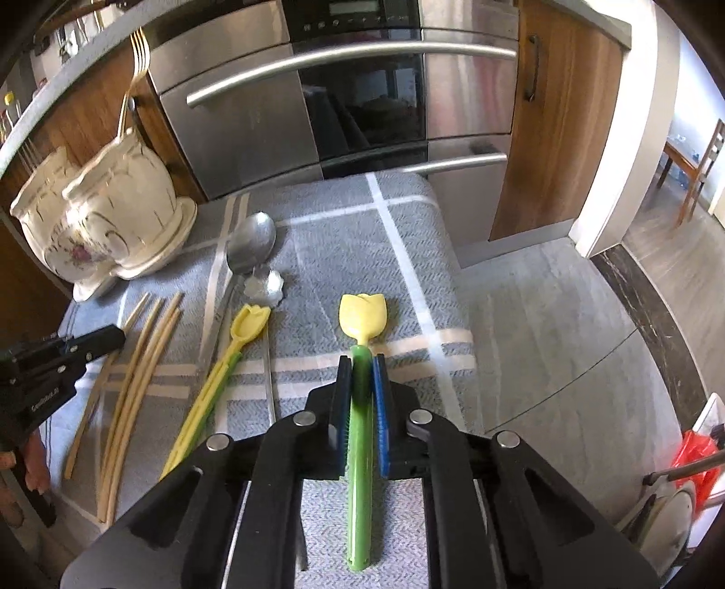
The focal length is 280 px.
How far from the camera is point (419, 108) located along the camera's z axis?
1.240ft

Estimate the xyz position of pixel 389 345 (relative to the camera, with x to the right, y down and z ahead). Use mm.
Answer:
(15, 25, 140)

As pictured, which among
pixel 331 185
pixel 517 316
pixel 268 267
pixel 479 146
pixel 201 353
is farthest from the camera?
pixel 517 316

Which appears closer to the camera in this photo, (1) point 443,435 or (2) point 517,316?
(1) point 443,435

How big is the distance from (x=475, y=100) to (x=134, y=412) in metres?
0.608

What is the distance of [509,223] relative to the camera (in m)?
0.663

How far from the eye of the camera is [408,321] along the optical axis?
0.477 feet

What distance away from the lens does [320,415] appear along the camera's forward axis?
0.277ft

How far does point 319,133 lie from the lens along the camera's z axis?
1.243 feet

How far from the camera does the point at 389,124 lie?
0.395 meters

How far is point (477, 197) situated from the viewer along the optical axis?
21.85 inches

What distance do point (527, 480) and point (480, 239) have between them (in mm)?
721

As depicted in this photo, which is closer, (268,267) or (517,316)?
(268,267)

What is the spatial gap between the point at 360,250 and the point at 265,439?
0.135 m

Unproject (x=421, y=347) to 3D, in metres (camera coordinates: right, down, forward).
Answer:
(0.031, 0.025, 0.136)

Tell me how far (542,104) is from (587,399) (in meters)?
0.710

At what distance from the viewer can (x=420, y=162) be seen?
461mm
